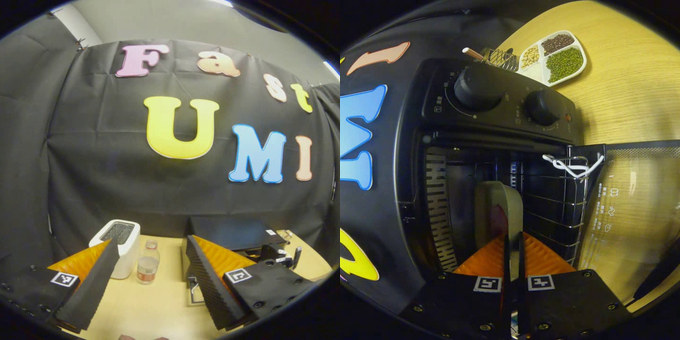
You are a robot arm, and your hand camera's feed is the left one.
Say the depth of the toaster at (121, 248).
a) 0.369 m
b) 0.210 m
a
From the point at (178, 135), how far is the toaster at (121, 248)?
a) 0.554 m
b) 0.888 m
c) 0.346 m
a
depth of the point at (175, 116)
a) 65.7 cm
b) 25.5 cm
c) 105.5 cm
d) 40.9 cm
a
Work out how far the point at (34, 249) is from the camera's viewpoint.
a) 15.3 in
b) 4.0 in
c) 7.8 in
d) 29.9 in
a
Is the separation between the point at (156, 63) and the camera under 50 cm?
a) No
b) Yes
a
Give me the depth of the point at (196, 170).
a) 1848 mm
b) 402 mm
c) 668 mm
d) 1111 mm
c
